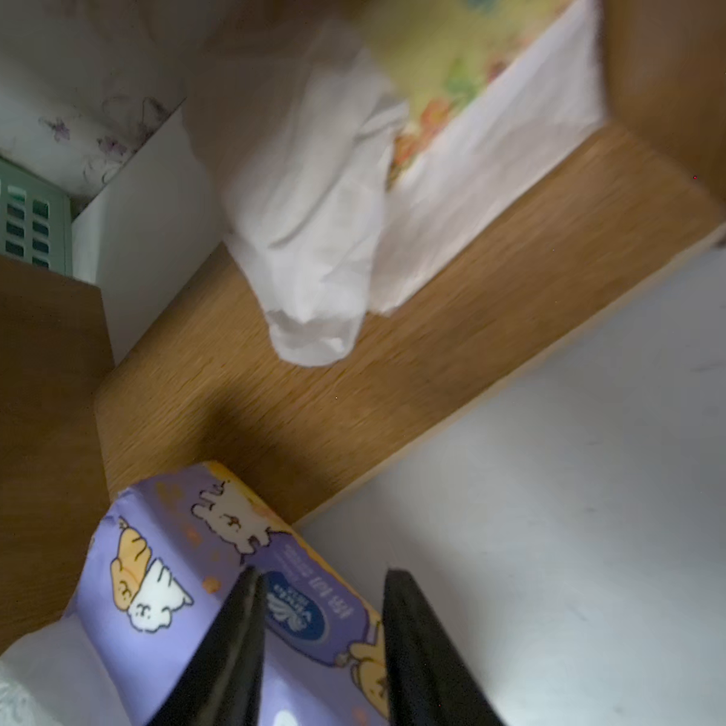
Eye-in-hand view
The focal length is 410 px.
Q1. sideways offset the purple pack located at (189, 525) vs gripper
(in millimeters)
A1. Left 43 millimeters

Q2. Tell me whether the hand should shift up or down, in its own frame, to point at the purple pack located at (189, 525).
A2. Down

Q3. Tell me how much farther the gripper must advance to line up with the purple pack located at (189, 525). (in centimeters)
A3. 3.8 centimeters

